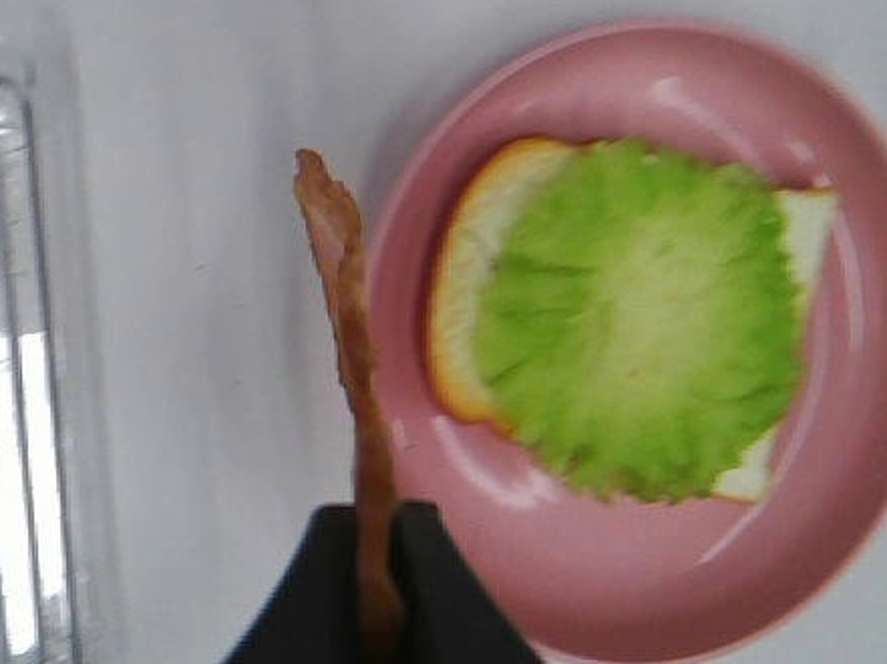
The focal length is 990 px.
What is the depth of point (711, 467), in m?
0.329
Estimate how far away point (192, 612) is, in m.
0.324
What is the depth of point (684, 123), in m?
0.341
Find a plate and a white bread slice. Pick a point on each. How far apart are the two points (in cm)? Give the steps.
Plate: pixel (620, 584), depth ≈ 34.4 cm
White bread slice: pixel (517, 172), depth ≈ 31.3 cm
Gap in the image plane ≈ 14.4 cm
Depth gap = 34.4 - 31.3 = 3.1 cm
Total distance = √(gap in the image plane² + depth gap²) = √(14.4² + 3.1²) = 14.7 cm
